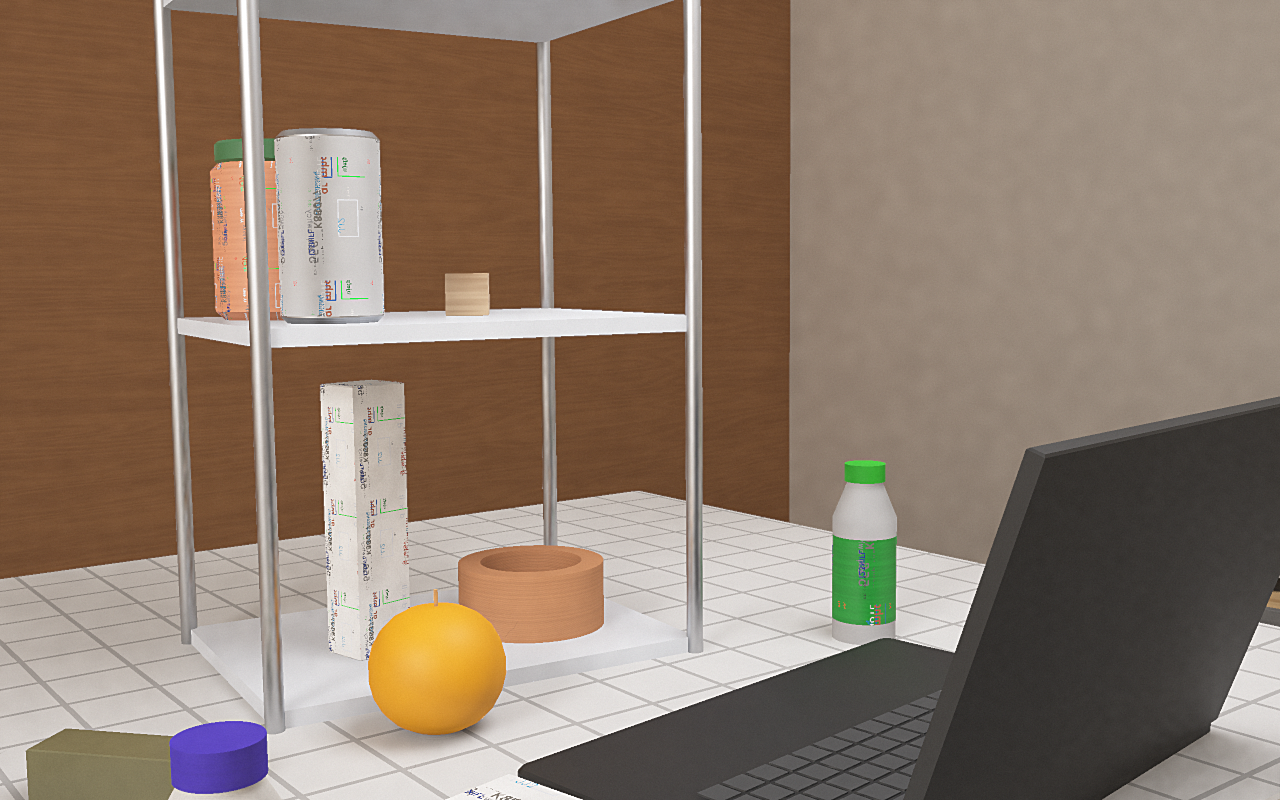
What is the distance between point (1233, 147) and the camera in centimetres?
383.3

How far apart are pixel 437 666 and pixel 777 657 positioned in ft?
0.929

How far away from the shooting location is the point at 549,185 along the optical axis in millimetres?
1108

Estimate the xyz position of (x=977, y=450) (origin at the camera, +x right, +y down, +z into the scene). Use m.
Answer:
(1.157, 0.173, 4.515)

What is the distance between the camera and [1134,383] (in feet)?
13.453

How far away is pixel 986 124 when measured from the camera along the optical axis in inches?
173.02

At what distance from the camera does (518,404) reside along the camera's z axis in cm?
413.5

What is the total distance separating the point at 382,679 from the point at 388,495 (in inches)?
6.89

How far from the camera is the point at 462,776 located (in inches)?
28.50

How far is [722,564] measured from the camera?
123.2 cm

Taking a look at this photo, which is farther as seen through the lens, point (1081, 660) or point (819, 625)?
point (819, 625)

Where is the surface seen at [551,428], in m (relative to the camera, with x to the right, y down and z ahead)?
(-0.076, 0.024, 1.128)

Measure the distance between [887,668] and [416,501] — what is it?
312.7cm

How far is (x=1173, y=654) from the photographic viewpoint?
670 mm

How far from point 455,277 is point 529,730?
0.334 metres

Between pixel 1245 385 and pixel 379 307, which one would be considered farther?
pixel 1245 385

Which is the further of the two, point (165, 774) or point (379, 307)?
point (379, 307)

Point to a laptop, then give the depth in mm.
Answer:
[1043,655], 546 mm
